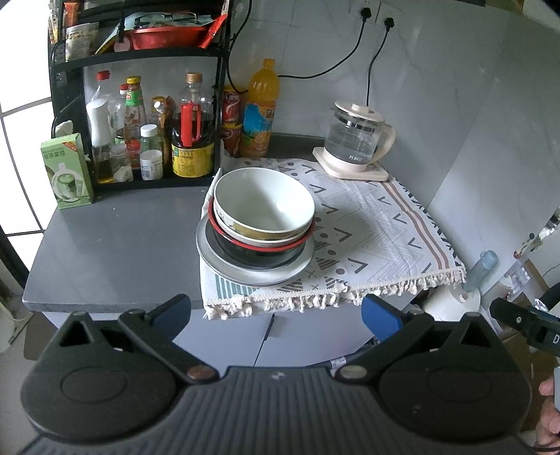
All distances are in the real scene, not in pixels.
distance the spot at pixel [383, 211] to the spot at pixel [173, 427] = 67.4cm
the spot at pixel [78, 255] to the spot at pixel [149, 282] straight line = 16.5cm
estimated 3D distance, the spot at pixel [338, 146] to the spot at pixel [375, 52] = 34.1cm
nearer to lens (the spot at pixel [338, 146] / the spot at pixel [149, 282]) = the spot at pixel [149, 282]
